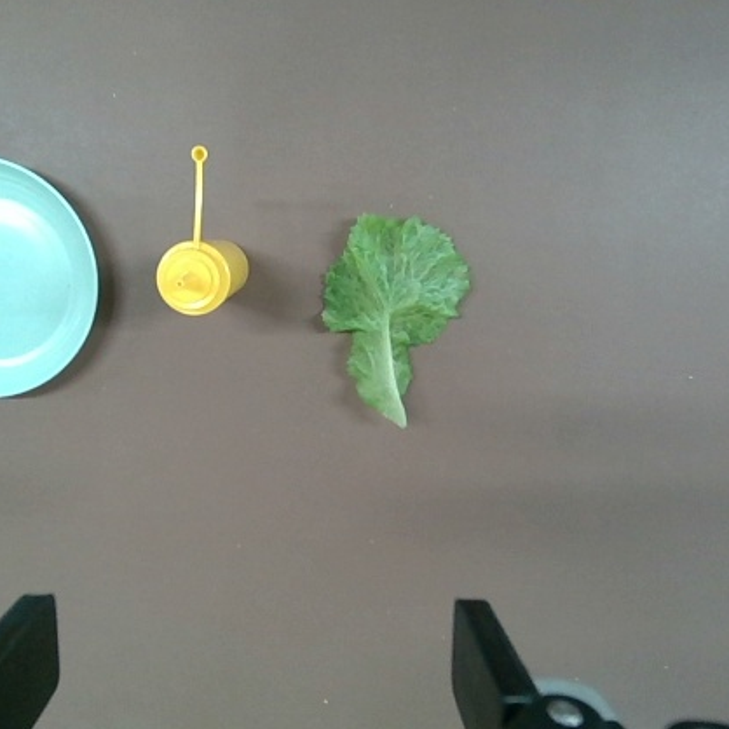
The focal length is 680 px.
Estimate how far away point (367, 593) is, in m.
0.624
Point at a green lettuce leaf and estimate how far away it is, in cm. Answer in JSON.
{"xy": [396, 286], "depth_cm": 55.4}
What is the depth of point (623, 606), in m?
0.624
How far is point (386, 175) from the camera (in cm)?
55.7
